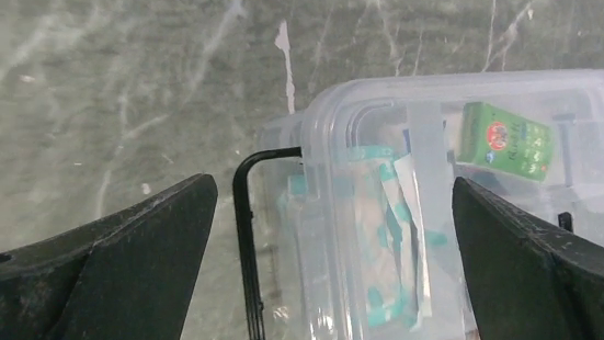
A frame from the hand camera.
[INFO] jaw tips to the green packet forward along the gripper's axis: 7 centimetres
[INFO] jaw tip to the box at pixel (376, 297) distance: 7 centimetres
[INFO] the green packet left or right of hand: Right
